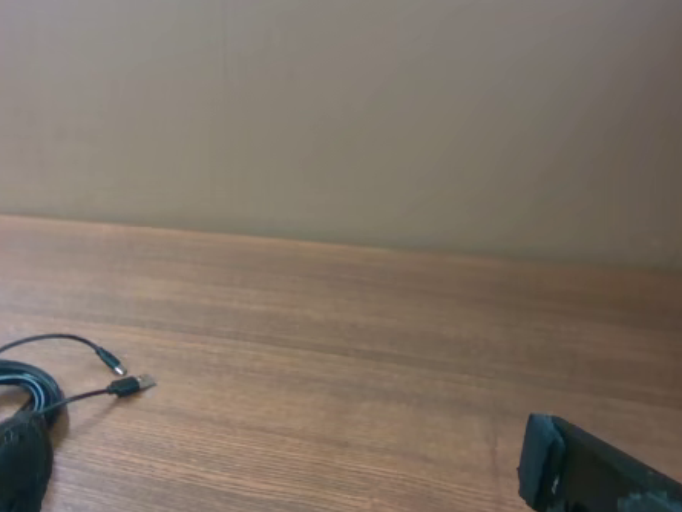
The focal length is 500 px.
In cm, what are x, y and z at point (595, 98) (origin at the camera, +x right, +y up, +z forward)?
(26.1, 16.3, 53.8)

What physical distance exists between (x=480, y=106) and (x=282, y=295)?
0.294m

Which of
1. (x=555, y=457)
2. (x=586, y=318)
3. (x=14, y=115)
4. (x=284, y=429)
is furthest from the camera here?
(x=14, y=115)

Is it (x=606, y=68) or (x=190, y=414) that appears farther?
(x=606, y=68)

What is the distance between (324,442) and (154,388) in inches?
5.47

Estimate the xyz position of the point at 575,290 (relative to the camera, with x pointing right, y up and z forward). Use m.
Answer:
(0.246, -0.036, 0.548)

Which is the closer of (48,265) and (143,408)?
(143,408)

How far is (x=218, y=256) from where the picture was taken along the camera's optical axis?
581 millimetres

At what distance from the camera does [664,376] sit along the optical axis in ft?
1.392

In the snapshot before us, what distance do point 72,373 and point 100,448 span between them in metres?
0.090

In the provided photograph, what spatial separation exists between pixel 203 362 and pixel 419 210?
1.069 feet

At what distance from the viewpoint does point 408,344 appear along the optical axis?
0.445 m

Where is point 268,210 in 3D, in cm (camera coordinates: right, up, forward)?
(-9.3, 5.8, 63.1)

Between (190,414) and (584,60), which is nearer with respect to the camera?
(190,414)

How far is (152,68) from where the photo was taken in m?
0.566

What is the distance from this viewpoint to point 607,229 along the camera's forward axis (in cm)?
59.7

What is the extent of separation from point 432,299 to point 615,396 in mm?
177

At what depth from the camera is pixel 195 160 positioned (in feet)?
2.004

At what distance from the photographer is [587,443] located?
0.274 ft

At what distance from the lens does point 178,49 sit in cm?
55.5

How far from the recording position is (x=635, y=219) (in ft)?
1.934

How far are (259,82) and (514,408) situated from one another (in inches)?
16.66

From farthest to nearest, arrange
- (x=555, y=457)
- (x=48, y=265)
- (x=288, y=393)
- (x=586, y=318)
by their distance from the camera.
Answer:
1. (x=48, y=265)
2. (x=586, y=318)
3. (x=288, y=393)
4. (x=555, y=457)
